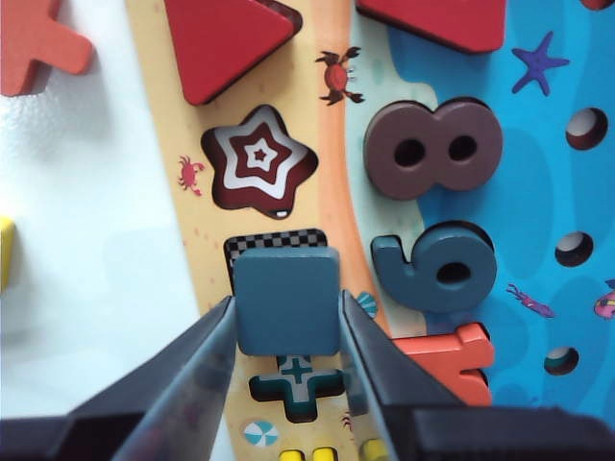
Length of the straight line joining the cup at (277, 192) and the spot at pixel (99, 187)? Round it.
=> The camera can't see the cup from here.
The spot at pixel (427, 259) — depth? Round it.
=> about 14 cm
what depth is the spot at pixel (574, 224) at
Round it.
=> about 15 cm
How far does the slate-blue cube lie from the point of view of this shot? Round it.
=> about 12 cm
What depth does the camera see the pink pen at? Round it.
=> I can't answer that: there isn't a pink pen in the photo.
